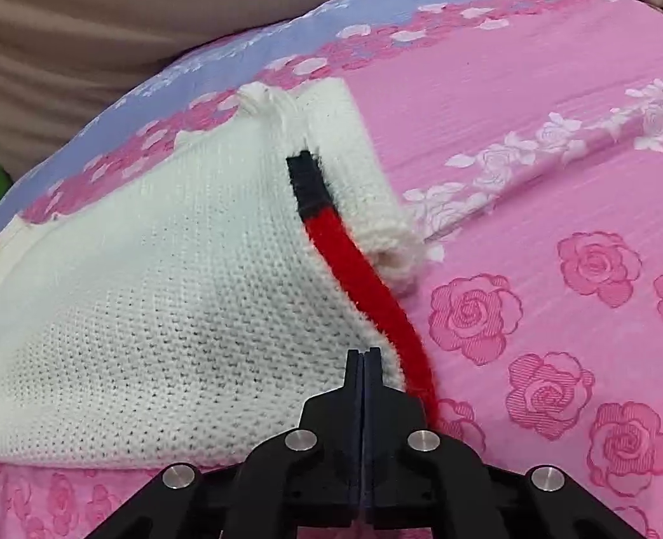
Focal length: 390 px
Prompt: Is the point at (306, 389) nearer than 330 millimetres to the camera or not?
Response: Yes.

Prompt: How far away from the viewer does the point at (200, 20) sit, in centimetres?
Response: Roughly 55 centimetres.

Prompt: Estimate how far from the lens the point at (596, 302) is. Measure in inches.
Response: Close to 5 inches.

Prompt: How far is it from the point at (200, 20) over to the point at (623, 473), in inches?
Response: Roughly 29 inches in a straight line.

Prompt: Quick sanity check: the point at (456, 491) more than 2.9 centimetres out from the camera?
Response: Yes.

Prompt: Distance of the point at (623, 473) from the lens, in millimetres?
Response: I'd estimate 84 millimetres.

